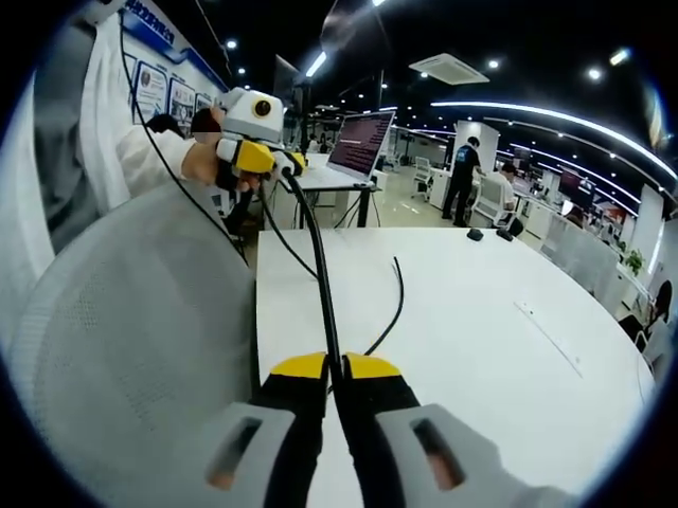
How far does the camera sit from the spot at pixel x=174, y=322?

roughly 0.20 m

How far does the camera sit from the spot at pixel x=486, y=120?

roughly 4.32 m

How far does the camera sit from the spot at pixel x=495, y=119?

roughly 4.00 m

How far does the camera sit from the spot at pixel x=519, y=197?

roughly 2.65 m

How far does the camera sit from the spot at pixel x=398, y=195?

roughly 4.93 m

